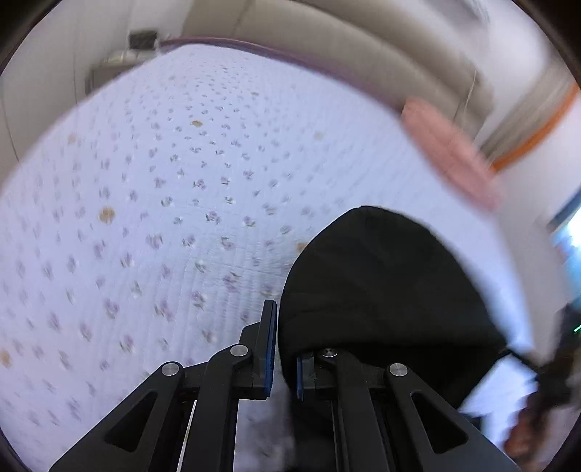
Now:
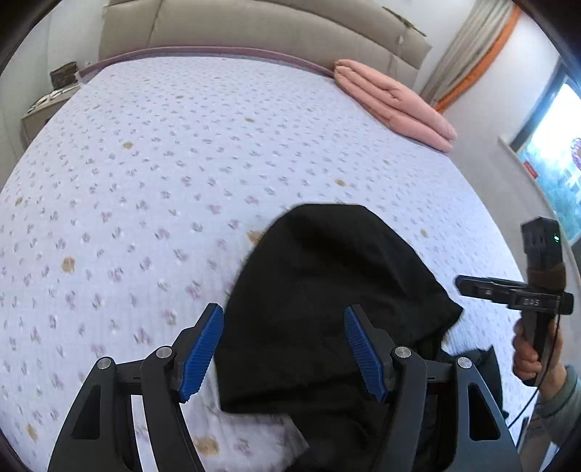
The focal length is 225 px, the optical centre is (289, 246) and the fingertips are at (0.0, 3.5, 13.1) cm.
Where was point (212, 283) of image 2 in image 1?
[250, 279]
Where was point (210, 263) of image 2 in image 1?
[253, 259]
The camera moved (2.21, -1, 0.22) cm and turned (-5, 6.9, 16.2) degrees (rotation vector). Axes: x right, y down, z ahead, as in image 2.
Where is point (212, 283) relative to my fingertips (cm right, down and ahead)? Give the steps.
Match in image 1: (250, 279)
Lens distortion: too large to triangulate
Estimated depth ≈ 22.4 cm
Right of the camera ≈ -8.1 cm
Down from the camera ≈ 4.0 cm
From the fingertips = (right, down, depth) − fingertips = (-8.1, 4.0, 22.4) − (0.0, 3.5, 13.1) = (-8.1, 0.5, 9.3) cm
Would the fingertips close on that exact spot? no
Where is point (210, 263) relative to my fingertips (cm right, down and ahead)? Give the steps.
Match in image 1: (253, 259)
Lens distortion: too large to triangulate
Estimated depth ≈ 23.6 cm
Right of the camera ≈ -8.7 cm
Down from the camera ≈ 1.9 cm
From the fingertips = (right, down, depth) − fingertips = (-8.7, 1.9, 23.6) − (0.0, 3.5, 13.1) = (-8.7, -1.6, 10.5) cm
Would the fingertips close on that exact spot? no
